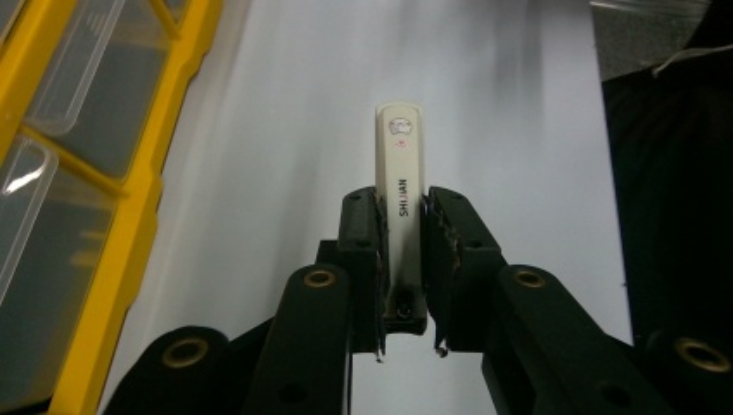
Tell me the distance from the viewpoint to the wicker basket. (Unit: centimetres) I can't answer that: there isn't a wicker basket in the photo.
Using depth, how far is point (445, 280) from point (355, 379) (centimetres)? ~17.3 cm
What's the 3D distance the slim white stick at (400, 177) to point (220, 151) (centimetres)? ~21.3 cm
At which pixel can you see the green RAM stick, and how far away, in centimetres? I'd need a view that shows the green RAM stick, and this one doesn't.
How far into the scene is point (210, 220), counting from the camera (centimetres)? ~25.3 cm
